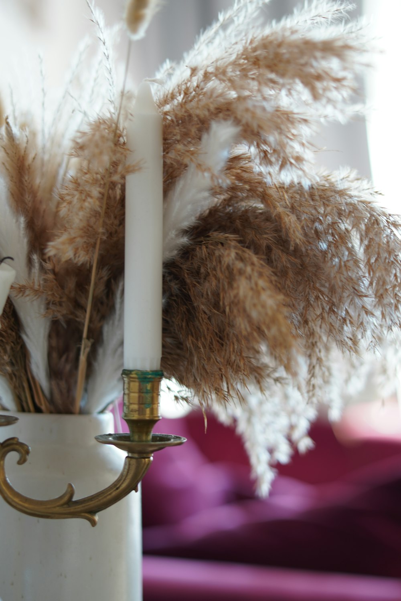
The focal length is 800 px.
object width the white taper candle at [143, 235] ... 0.022 m.
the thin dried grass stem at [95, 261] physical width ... 0.003 m.
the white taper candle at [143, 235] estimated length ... 0.173 m.
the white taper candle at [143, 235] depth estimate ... 0.485 m.
